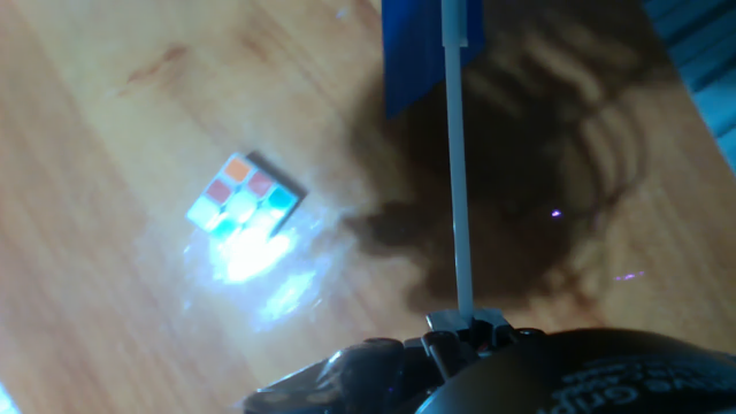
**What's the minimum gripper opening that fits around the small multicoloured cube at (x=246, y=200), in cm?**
Approx. 5.4 cm.

